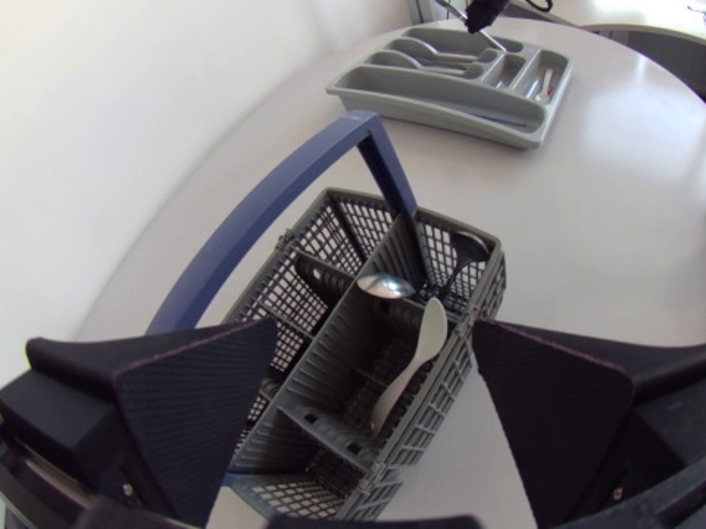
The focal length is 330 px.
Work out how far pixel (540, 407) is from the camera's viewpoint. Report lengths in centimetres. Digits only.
6
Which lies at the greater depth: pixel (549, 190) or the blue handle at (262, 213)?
pixel (549, 190)
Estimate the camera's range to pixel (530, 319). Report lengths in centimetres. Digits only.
27
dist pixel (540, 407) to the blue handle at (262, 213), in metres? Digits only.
0.12
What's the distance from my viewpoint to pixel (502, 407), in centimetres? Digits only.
8
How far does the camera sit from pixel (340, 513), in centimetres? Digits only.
15
